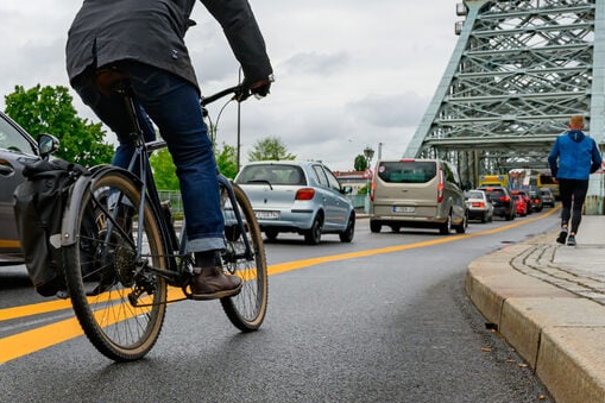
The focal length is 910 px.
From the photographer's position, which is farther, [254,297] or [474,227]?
[474,227]

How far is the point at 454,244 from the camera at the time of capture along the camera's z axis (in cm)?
1781

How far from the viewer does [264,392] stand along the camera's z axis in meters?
3.34

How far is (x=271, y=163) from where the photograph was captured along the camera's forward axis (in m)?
17.2

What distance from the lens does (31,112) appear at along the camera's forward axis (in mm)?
76616

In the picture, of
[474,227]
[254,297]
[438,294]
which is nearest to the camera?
[254,297]

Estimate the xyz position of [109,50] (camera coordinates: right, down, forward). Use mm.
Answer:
(-773, -604, 3692)

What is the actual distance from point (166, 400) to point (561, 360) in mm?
1418

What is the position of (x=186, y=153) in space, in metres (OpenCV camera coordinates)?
(-0.52, -0.21, 4.06)

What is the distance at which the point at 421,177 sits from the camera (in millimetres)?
23061

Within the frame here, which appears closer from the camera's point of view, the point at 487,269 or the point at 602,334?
the point at 602,334

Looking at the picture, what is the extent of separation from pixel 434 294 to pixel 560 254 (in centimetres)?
415

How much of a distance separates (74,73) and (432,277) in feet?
19.8

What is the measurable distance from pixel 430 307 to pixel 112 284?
318 centimetres

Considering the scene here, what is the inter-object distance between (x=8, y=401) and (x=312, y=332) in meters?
2.15

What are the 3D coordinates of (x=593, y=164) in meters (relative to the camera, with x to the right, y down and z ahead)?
(4.11, -0.51, 13.08)

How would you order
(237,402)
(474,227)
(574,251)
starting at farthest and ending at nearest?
(474,227) > (574,251) > (237,402)

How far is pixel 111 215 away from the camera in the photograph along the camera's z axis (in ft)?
12.7

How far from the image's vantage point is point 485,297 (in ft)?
19.8

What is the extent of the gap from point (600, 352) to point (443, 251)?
1175 centimetres

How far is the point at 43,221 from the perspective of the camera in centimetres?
356

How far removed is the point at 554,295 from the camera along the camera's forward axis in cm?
541
